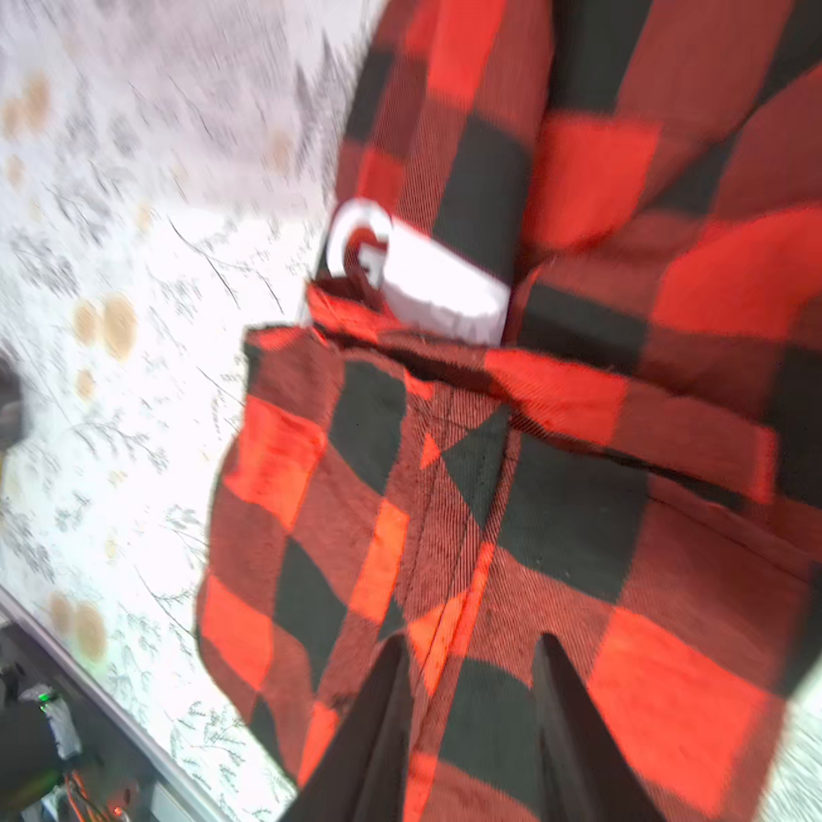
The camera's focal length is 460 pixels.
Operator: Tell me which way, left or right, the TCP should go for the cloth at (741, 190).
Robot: right
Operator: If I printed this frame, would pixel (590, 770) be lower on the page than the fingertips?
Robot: yes
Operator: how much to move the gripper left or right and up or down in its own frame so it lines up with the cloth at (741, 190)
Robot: 7.9 centimeters to the right / 7.8 centimeters up
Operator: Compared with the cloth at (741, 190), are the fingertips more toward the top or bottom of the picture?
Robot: bottom
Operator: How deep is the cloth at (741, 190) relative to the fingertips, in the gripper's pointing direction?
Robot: roughly 8.2 centimeters
